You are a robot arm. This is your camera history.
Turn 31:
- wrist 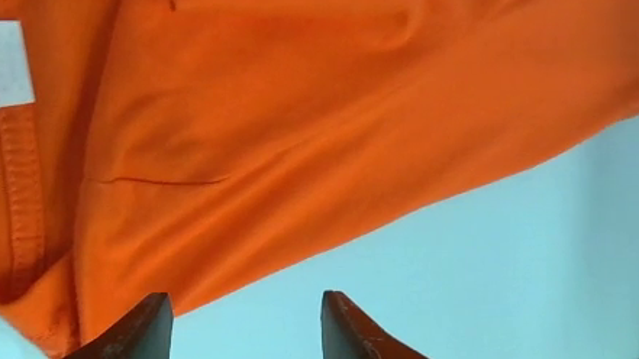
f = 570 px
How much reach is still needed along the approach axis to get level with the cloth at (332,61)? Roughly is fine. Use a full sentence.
Along where the gripper points, the separation between its tips and the cloth at (332,61) is 12 centimetres.
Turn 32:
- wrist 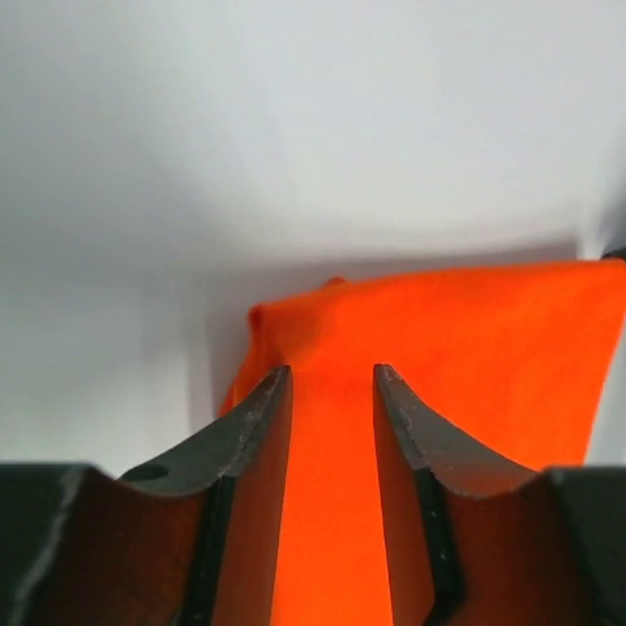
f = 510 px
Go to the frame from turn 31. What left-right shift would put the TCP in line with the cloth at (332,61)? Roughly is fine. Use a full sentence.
In the left-right direction, the cloth at (332,61) is displaced from the claw by 4 centimetres right.
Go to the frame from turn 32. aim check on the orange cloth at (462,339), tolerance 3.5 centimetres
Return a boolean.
False
